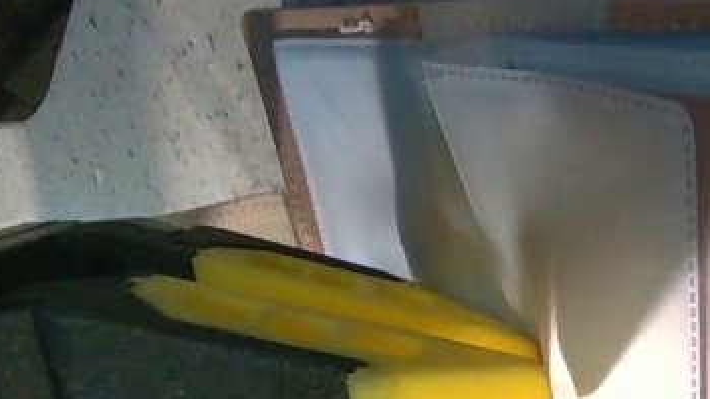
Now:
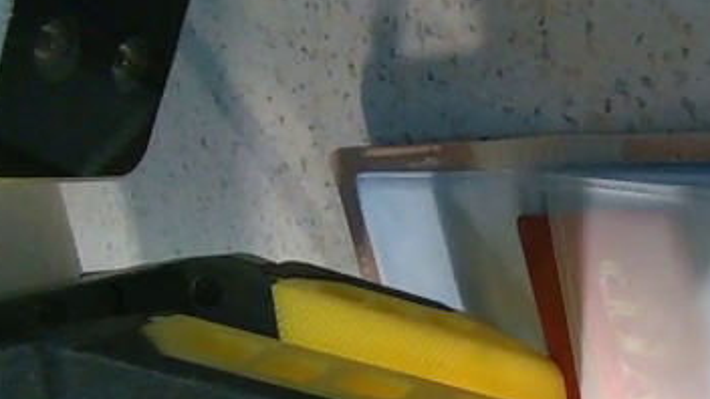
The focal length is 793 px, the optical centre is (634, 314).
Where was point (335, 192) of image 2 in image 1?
[250, 74]
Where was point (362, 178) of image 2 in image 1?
[281, 46]
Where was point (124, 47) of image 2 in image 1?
moved
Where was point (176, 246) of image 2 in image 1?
[72, 153]
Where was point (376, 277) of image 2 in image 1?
[299, 175]
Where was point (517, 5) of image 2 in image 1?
out of view
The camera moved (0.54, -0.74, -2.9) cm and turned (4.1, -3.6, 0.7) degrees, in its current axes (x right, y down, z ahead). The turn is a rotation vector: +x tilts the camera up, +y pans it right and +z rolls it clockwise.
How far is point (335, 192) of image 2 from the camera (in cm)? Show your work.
Same point in image 1: (250, 74)
Lens distortion: small
Without the rotation = (250, 74) rotated by (-4.1, 3.6, -0.7) degrees = (314, 145)
Shift in y = 145 − 192 = -47 px
Pixels from centre = 145 − 314 = -169 px
Depth = (focal length × move down − pixels from centre × move ahead) / shift = (793 × (-0.74) − (-169) × (-2.9)) / (-47) = (-586.82 − 490.1) / (-47) = -1076.92 / (-47) = 22.9 cm
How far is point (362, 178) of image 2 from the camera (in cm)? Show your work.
Same point in image 1: (281, 46)
Lens distortion: small
Without the rotation = (281, 46) rotated by (-4.1, 3.6, -0.7) degrees = (343, 117)
Shift in y = 117 − 178 = -61 px
Pixels from centre = 117 − 314 = -197 px
Depth = (focal length × move down − pixels from centre × move ahead) / shift = (793 × (-0.74) − (-197) × (-2.9)) / (-61) = (-586.82 − 571.3) / (-61) = -1158.12 / (-61) = 19.0 cm
